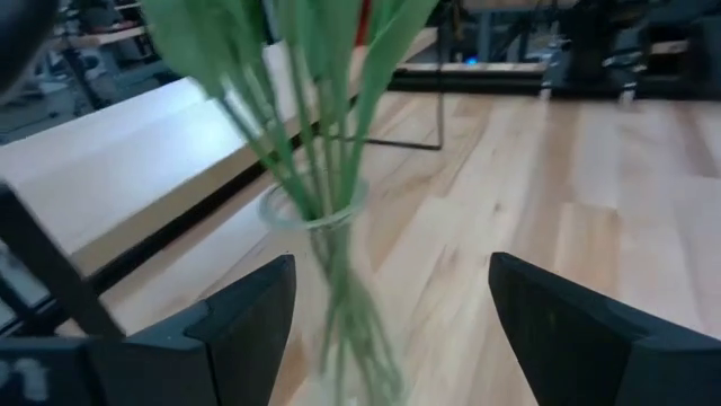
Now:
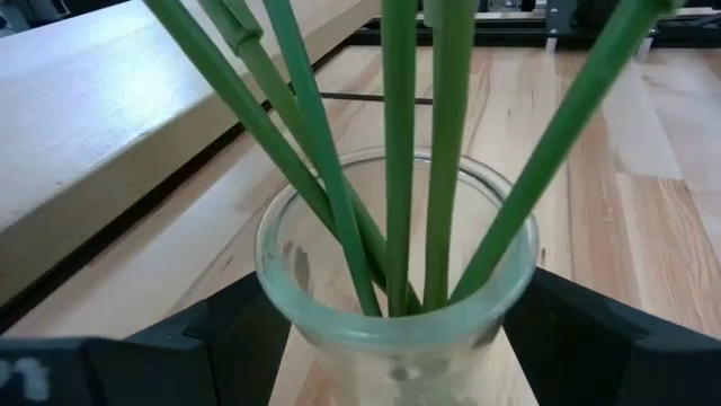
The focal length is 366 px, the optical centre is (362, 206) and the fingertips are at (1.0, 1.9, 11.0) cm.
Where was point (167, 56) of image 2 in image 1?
[222, 120]
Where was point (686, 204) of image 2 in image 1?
[611, 228]
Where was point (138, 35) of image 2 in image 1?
[202, 104]
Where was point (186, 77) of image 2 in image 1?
[233, 133]
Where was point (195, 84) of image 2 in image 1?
[239, 137]
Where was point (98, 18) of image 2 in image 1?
[171, 92]
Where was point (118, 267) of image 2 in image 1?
[179, 256]
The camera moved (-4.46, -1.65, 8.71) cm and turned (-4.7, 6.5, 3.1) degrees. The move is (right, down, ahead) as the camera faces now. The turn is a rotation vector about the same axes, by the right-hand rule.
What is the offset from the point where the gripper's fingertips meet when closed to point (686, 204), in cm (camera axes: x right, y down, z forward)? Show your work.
Same point in image 1: (611, 228)
Lens distortion: small
Without the rotation = (611, 228) rotated by (4.7, -6.5, -3.1) degrees = (554, 186)
Disparity in x = 554 - 686 = -132 px
Pixels from centre = 554 - 362 = 192 px
Depth = (focal length * move right - pixels from centre * move ahead) / disparity = (366 * (-4.46) - 192 * 8.71) / (-132) = (-1632.36 - 1672.32) / (-132) = -3304.68 / (-132) = 25.0 cm
Right of the camera ~ 22.5 cm
Down from the camera ~ -0.1 cm
From the fingertips = (right, down, depth) - fingertips = (22.5, -0.1, 25.0) - (1.0, 1.9, 11.0) = (21.5, -2.0, 14.0) cm
Between the fingers? no
